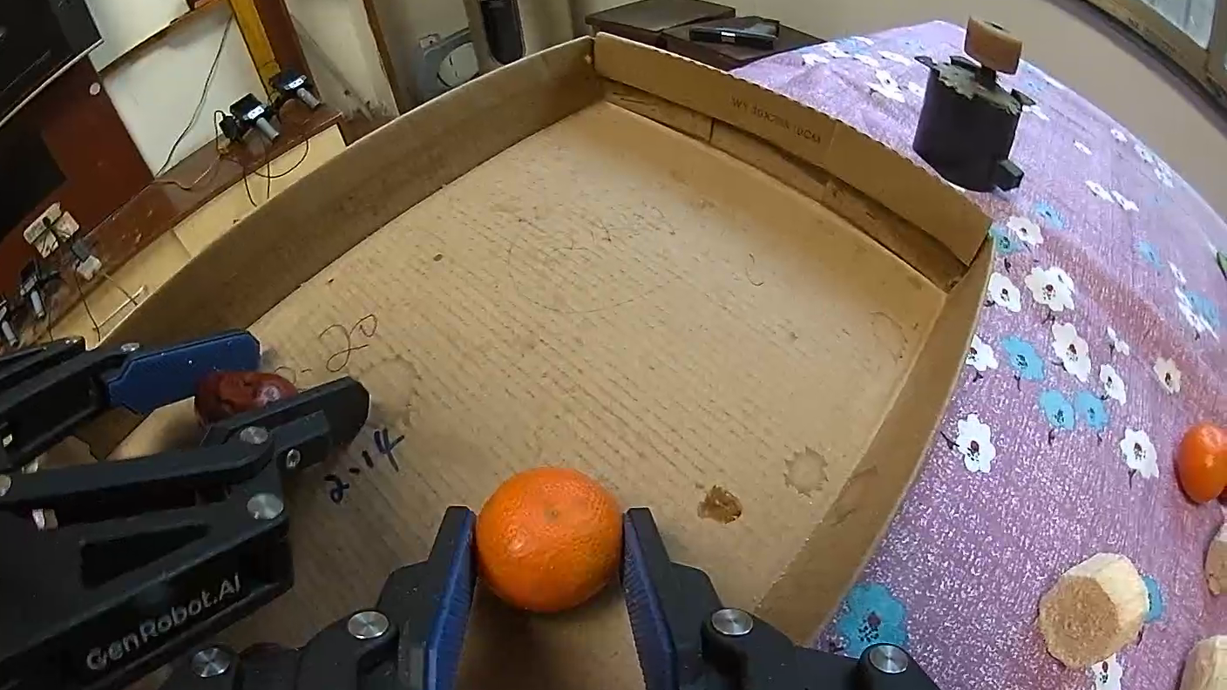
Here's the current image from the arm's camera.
**Question:** Give me the width of the round orange tangerine at (550, 539), please. Reply in plain English.
**Answer:** It's about 30 mm across.

**Question:** I want to know how far the round orange tangerine at (550, 539) is from the camera. Reply in plain English.
**Answer:** 103 mm from the camera.

